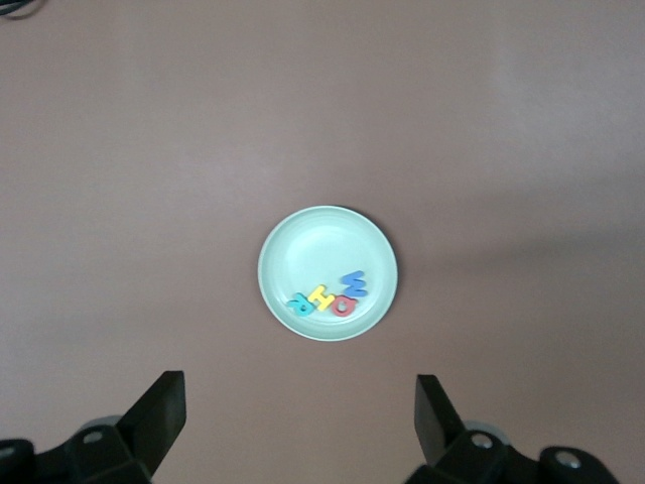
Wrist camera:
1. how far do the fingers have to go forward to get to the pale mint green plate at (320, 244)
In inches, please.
16.4 in
